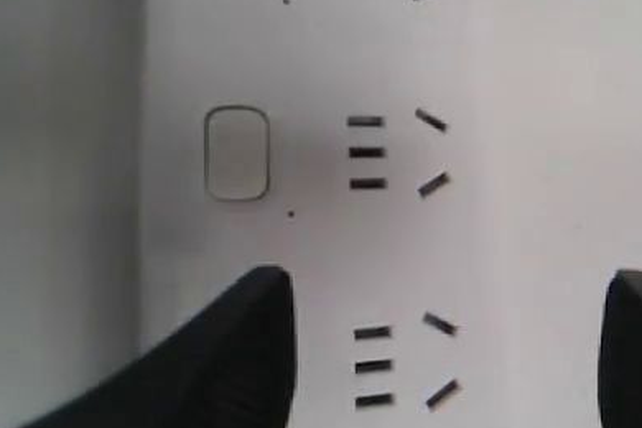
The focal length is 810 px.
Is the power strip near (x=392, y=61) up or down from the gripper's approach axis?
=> up
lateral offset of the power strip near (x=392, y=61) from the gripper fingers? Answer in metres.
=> left by 0.010 metres
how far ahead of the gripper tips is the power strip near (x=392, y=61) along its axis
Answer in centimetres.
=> about 5.9 centimetres
